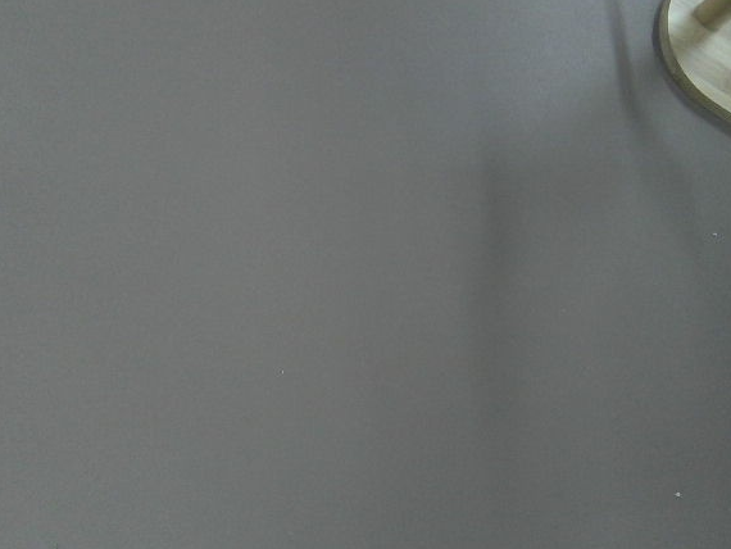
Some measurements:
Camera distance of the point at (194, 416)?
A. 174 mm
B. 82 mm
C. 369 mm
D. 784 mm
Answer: C
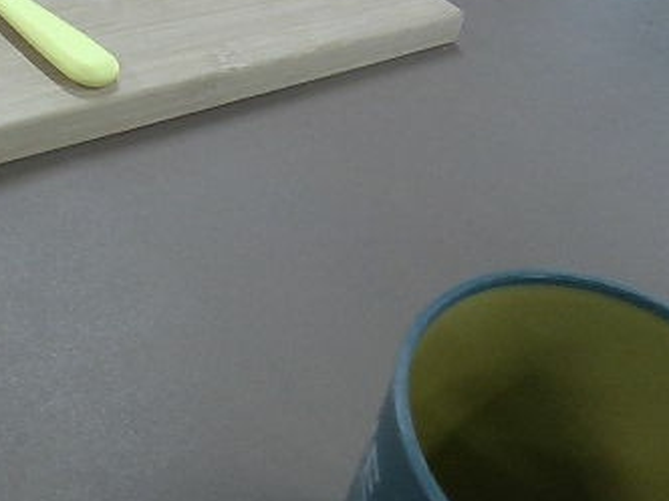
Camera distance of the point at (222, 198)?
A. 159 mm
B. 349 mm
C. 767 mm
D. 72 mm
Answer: B
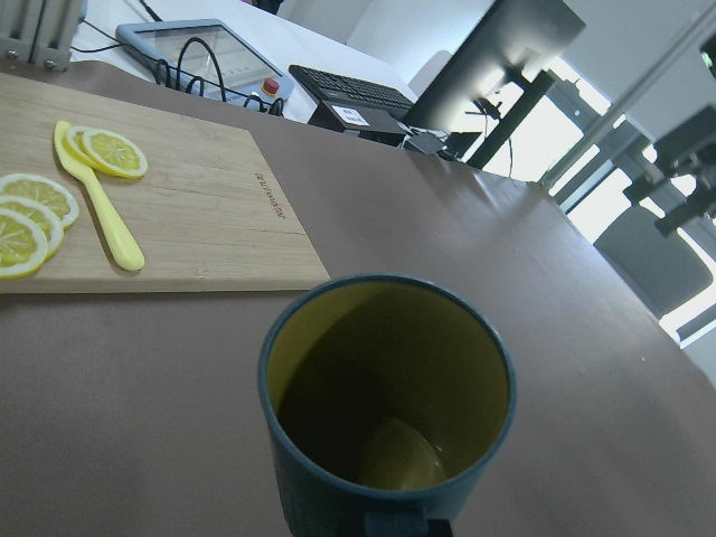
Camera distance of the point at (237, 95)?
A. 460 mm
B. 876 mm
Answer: B
